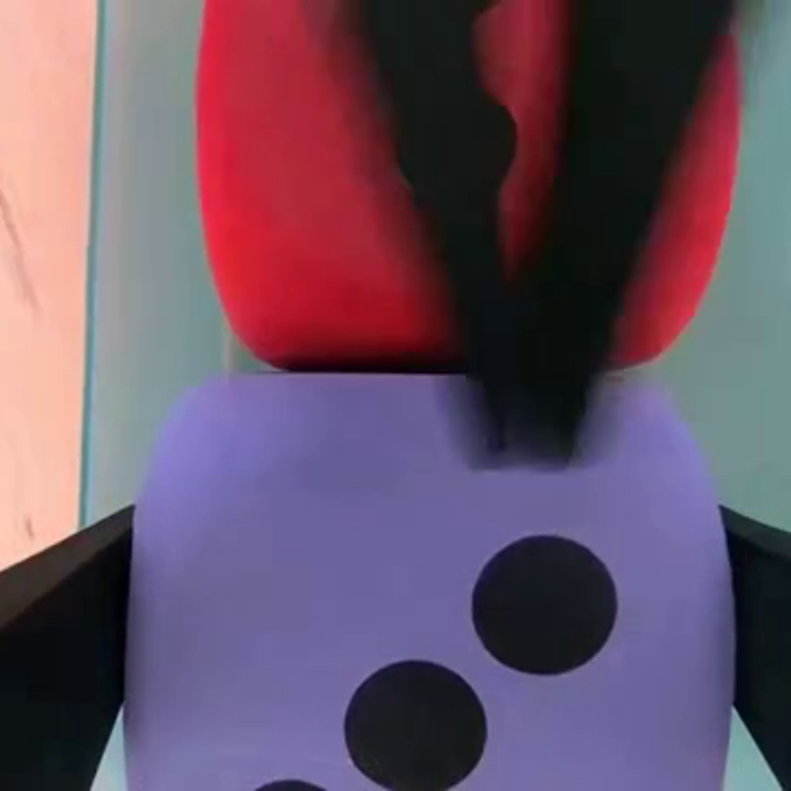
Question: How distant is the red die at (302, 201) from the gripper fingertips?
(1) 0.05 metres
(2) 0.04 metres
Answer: (1) 0.05 metres

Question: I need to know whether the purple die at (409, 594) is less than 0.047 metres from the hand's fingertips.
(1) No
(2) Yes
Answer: (2) Yes

